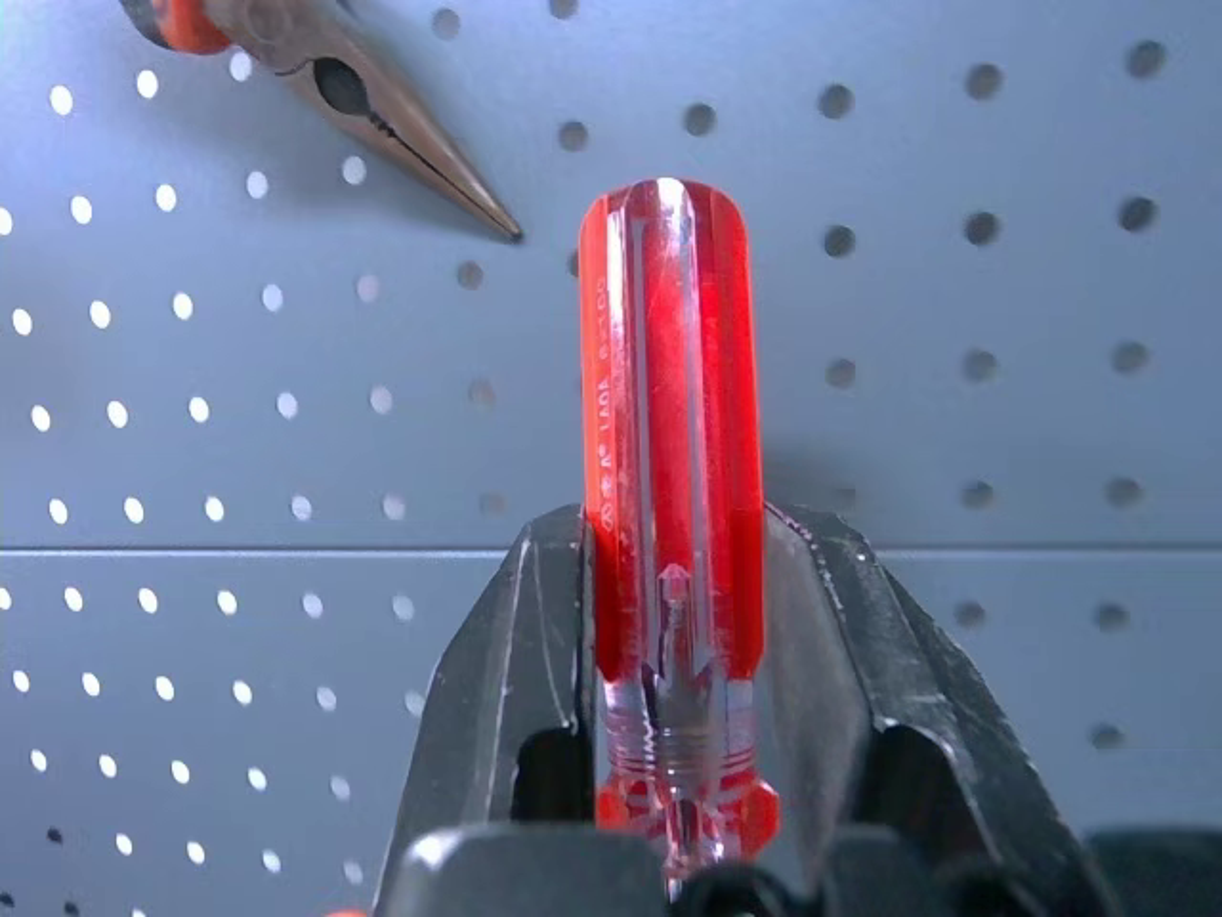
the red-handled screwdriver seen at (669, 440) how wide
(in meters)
0.021 meters
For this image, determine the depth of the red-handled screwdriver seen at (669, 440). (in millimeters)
93 millimeters
